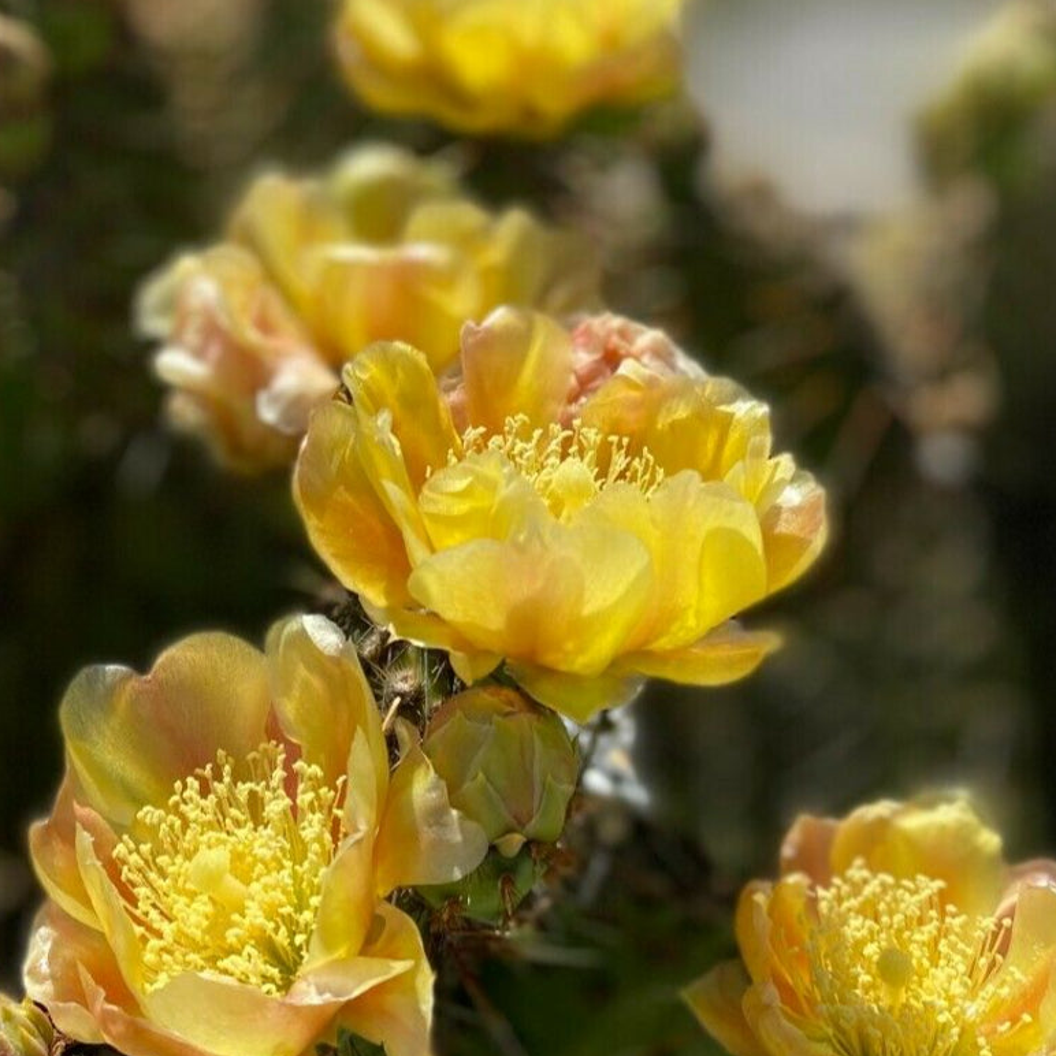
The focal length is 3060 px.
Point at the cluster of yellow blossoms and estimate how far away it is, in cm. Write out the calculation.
Position in the image: (339, 292)
Endpoints: (153, 365), (566, 229)
Size in the image = √((566 - 153)² + (365 - 229)²) = 435 px
Real size ≈ 7.3 cm
Depth = focal length × real size / size in the image = 3060 × 7.3 / 435 = 51.4 cm
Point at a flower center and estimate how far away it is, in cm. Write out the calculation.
Position in the image: (231, 870)
Endpoints: (152, 985), (285, 751)
Size in the image = √((285 - 152)² + (985 - 751)²) = 269 px
Real size ≈ 3.8 cm
Depth = focal length × real size / size in the image = 3060 × 3.8 / 269 = 43.2 cm
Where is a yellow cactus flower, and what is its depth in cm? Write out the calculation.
Position in the image: (557, 508)
Endpoints: (300, 454), (814, 554)
Size in the image = √((814 - 300)² + (554 - 454)²) = 524 px
Real size ≈ 7.3 cm
Depth = focal length × real size / size in the image = 3060 × 7.3 / 524 = 42.6 cm
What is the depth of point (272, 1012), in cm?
40.2
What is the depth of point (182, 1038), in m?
0.403
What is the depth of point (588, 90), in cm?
56.7
